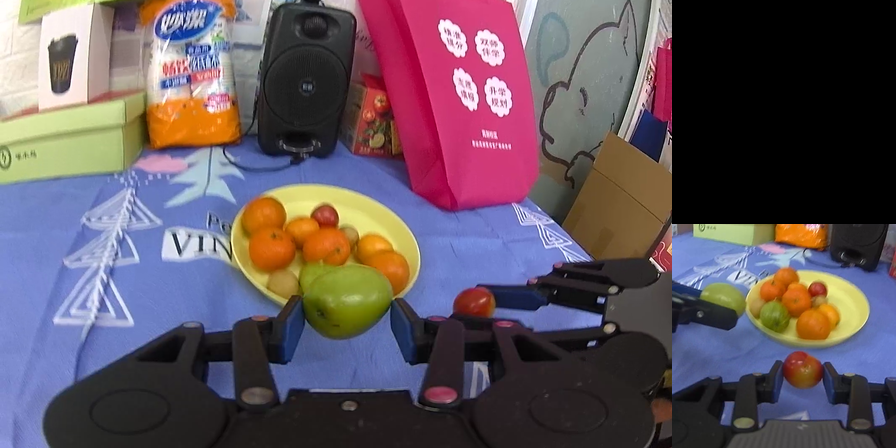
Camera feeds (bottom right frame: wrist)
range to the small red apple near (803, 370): 12 centimeters
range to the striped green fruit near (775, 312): 24 centimeters
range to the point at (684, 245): 50 centimeters
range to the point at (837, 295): 32 centimeters
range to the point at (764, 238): 49 centimeters
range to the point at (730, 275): 34 centimeters
